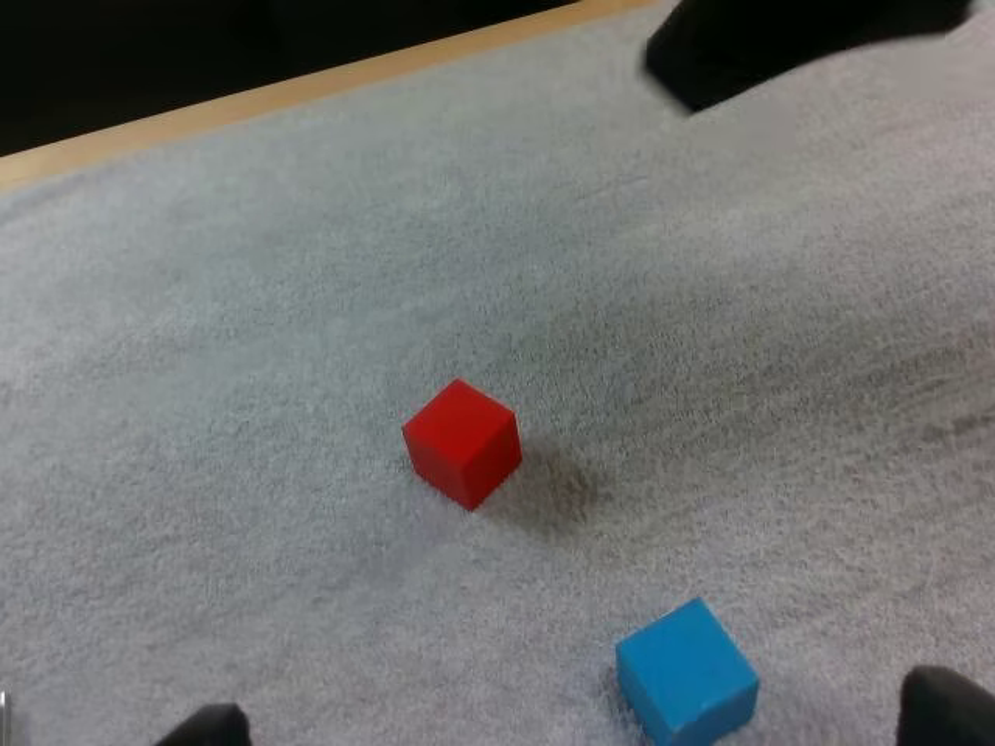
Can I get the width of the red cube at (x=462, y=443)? Roughly 4.9 centimetres.
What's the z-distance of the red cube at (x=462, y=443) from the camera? Roughly 39.9 centimetres.
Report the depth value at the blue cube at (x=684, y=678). Roughly 33.2 centimetres.
